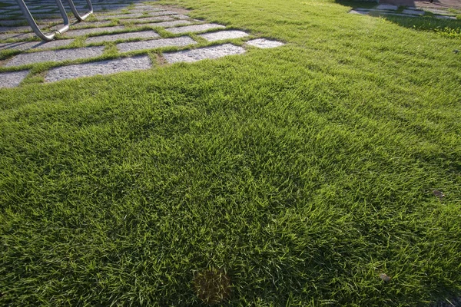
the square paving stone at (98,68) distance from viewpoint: 1.26 m
